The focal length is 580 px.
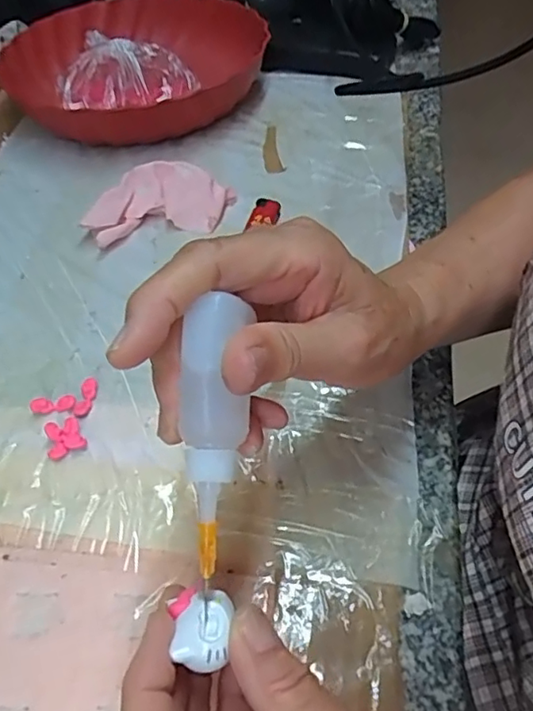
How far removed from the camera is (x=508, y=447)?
9.40 inches

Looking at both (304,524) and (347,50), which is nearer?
(304,524)

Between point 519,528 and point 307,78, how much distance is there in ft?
1.683

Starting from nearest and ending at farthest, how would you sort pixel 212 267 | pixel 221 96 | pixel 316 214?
pixel 212 267 → pixel 316 214 → pixel 221 96

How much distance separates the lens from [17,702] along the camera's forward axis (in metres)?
0.239

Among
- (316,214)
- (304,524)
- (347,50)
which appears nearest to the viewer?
(304,524)

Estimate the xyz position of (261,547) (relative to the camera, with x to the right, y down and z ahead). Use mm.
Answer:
(-2, 91, 274)

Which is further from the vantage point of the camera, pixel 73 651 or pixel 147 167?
pixel 147 167

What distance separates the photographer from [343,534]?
28.0 cm

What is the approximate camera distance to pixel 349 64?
0.585 m

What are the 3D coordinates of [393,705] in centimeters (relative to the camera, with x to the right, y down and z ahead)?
(5.2, 14.4, 23.8)

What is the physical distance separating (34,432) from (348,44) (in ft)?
1.614

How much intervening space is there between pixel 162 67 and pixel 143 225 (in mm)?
170

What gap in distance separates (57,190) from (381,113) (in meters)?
0.293

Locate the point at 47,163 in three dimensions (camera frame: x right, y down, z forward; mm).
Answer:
(-191, -168, 505)

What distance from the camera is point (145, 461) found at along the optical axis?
0.306 m

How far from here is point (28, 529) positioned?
0.936 feet

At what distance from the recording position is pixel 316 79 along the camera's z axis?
1.934 ft

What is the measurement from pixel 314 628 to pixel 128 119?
1.306ft

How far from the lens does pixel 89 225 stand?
41.9cm

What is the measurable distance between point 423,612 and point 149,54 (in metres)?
0.479

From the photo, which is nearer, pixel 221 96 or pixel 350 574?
pixel 350 574

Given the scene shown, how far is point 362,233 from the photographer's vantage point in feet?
1.392
